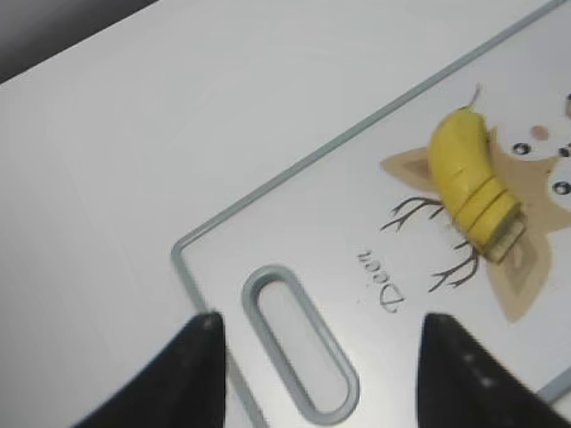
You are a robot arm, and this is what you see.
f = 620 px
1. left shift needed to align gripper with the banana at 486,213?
no
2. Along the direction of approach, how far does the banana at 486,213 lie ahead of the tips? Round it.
about 24 centimeters
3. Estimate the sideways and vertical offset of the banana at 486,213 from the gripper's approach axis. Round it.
right 10 centimeters, down 7 centimeters
